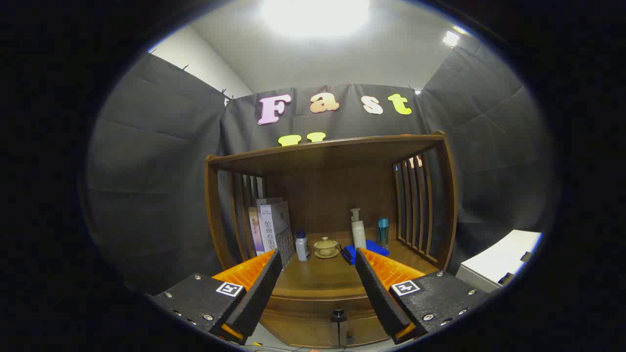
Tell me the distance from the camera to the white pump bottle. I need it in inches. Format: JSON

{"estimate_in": 20.4}

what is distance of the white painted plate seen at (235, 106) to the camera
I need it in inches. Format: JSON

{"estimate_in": null}

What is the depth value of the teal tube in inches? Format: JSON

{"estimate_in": 19.6}

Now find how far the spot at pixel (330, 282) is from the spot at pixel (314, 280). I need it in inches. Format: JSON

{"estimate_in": 1.8}

